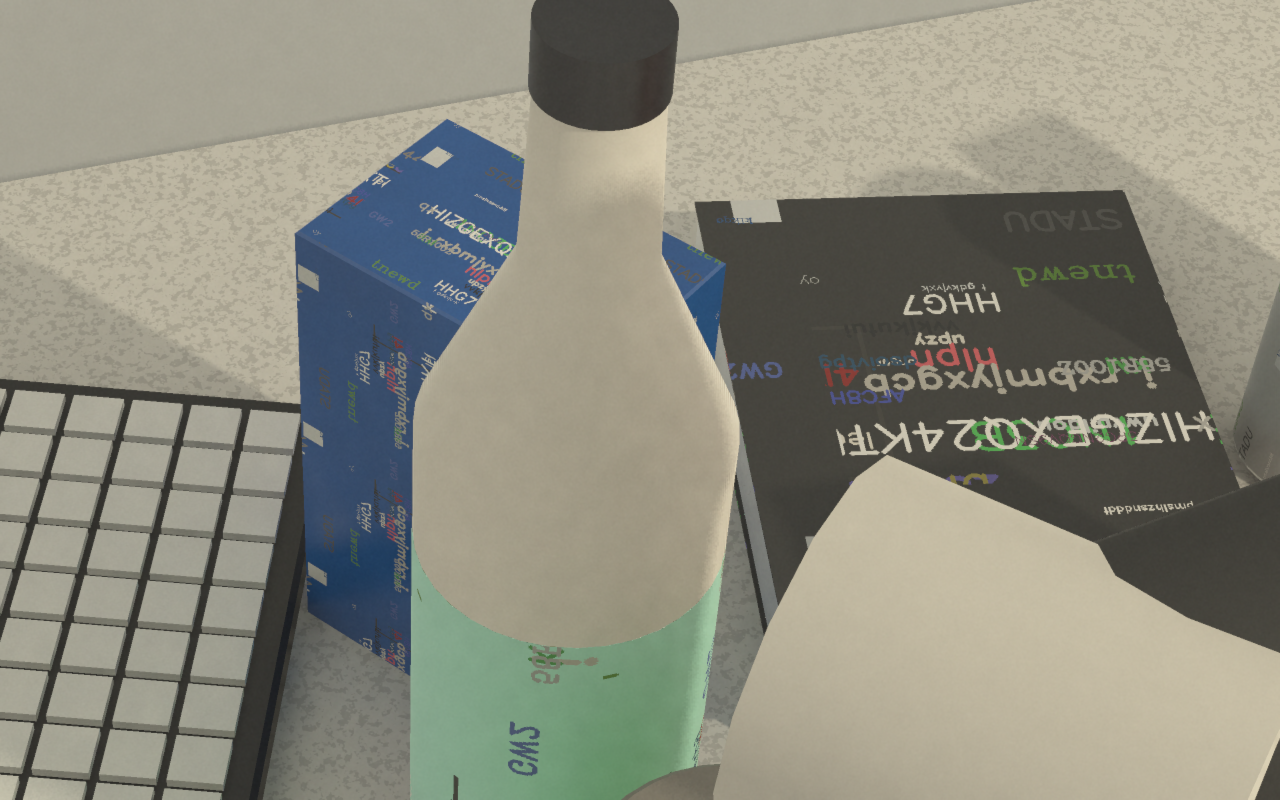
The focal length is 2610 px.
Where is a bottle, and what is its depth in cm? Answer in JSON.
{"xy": [572, 458], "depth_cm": 57.1}
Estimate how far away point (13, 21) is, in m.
1.05
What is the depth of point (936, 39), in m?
1.04
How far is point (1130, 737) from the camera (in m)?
0.32
